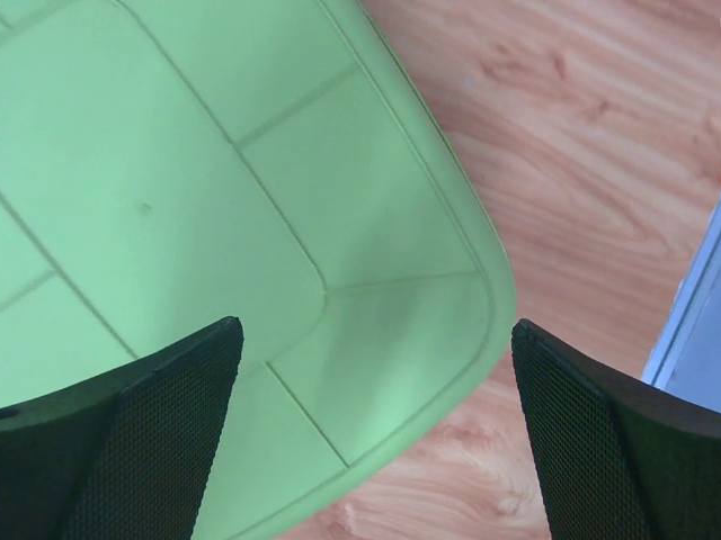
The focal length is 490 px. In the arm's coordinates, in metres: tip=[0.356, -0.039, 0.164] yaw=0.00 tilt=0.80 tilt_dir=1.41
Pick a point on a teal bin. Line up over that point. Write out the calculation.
Teal bin: pixel (190, 169)
Where the gripper would land: (357, 299)
Error right in the picture ≈ -0.068 m
Error up in the picture ≈ 0.055 m
Picture right, in the arm's axes = (cos(yaw), sin(yaw)) = (cos(0.00), sin(0.00)) = (1.000, 0.000)
Picture up, in the arm's axes = (-sin(yaw), cos(yaw)) = (0.000, 1.000)
Move = error right * picture right + error up * picture up = -0.068 * (1.000, 0.000) + 0.055 * (0.000, 1.000) = (-0.068, 0.055) m
Target = tip + move = (0.356, -0.039) + (-0.068, 0.055) = (0.288, 0.016) m
Distance to move = sqrt((-0.068)^2 + 0.055^2) = 0.087 m
Lined up to begin with (within 0.02 m)? 0.087 >= 0.02, so no
